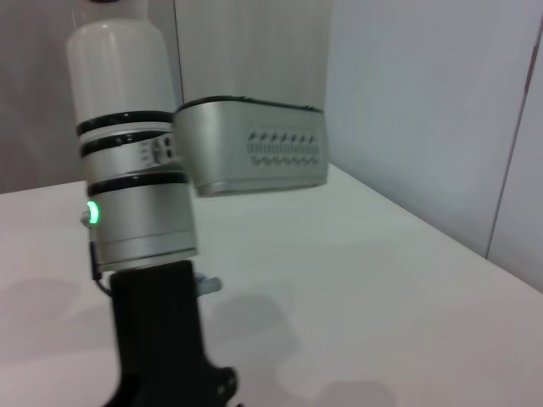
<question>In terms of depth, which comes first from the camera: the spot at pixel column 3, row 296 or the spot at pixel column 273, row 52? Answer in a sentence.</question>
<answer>Of the two, the spot at pixel column 3, row 296 and the spot at pixel column 273, row 52, the one nearest the camera is the spot at pixel column 3, row 296.</answer>
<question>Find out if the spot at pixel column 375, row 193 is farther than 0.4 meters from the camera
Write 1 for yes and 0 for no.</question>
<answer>1</answer>
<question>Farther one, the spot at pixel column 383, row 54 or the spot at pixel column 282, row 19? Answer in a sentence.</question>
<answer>Of the spot at pixel column 383, row 54 and the spot at pixel column 282, row 19, the one with the larger depth is the spot at pixel column 282, row 19.</answer>
